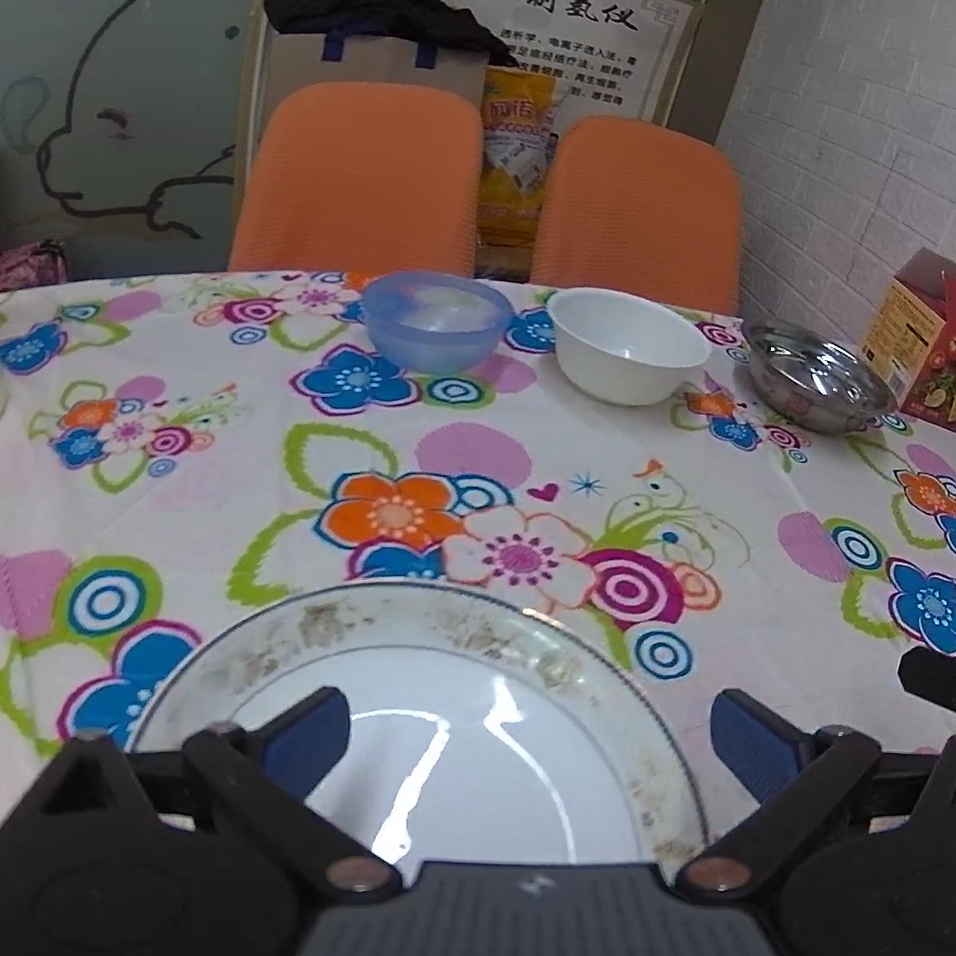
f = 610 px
Prompt: With the steel bowl at (821, 365) as the goal, is the required motion of the white plate at (497, 740) to the left or to the right in the image?
Response: right

Prompt: To place the white plate at (497, 740) at the white bowl at (639, 335), would a person move it down or up in the picture?
Response: up

Prompt: in this photo, which way does the white bowl at (639, 335) have to slide to end up at the blue bowl at (438, 309): right or left?
Response: left

Prompt: Robot gripper fingers open to 0.04 meters: is the white bowl at (639, 335) too wide to fit between them?
Response: yes

Prompt: Tell me if the white plate at (497, 740) is up or down from the blue bowl at (438, 309) in this photo.
Response: down

Prompt: Relative to where the blue bowl at (438, 309) is, is the white plate at (497, 740) closer to the lens or farther from it?
Response: closer

